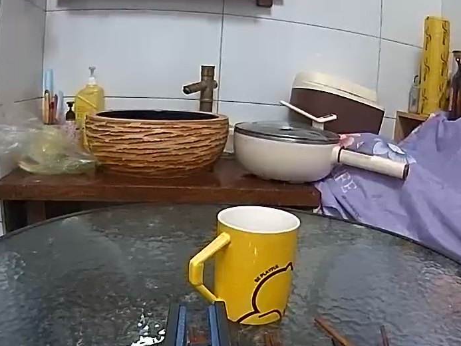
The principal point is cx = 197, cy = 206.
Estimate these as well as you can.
### Using a camera-centered coordinate system with x right, y up, z forward, where is the yellow mug, in centimetres?
(5.1, -3.8, 38.7)

